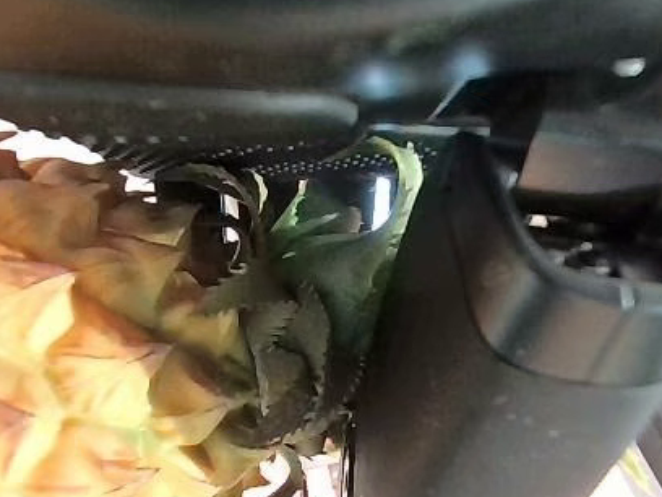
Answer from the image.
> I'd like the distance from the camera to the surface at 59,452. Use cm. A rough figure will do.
7
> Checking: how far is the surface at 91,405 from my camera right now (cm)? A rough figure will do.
7
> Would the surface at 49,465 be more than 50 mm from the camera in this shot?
Yes
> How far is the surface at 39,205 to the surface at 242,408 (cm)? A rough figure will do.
5
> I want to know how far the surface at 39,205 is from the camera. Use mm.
80
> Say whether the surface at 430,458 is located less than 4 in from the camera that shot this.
Yes
